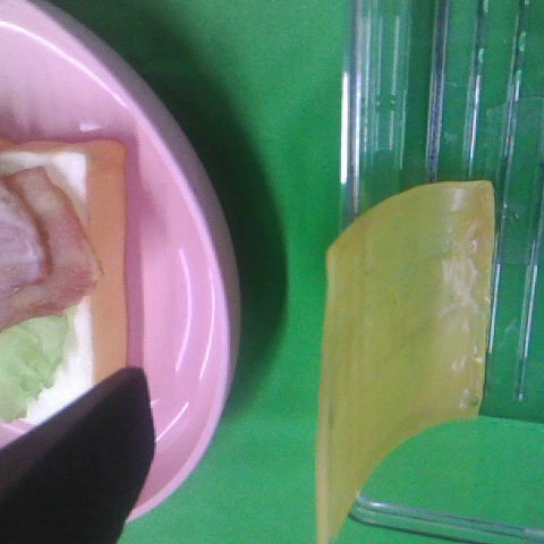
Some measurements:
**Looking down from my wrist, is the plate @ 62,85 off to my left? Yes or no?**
yes

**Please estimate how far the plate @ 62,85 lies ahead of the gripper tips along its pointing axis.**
9.4 cm ahead.

